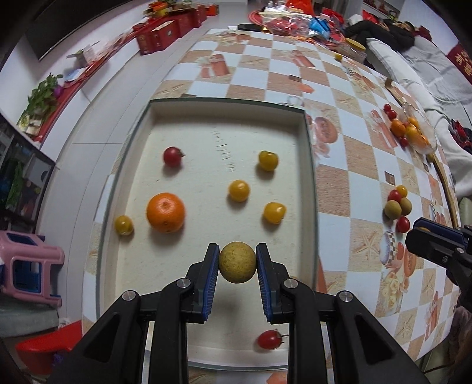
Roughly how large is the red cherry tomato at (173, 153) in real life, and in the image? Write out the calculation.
Real span ≈ 2.2 cm
Edges: (168, 166), (176, 147)
Apparent span = √((176 − 168)² + (166 − 147)²) = 21 px
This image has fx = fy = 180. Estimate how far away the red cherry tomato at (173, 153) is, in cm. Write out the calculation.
Distance from the camera = focal length × real span / apparent span = 180 × 2.2 / 21 = 18.9 cm
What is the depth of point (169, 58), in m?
1.19
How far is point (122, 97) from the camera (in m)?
1.01
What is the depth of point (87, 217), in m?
0.74
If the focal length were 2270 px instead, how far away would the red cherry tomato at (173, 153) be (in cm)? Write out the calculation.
Distance from the camera = focal length × real span / apparent span = 2270 × 2.2 / 21 = 237.8 cm
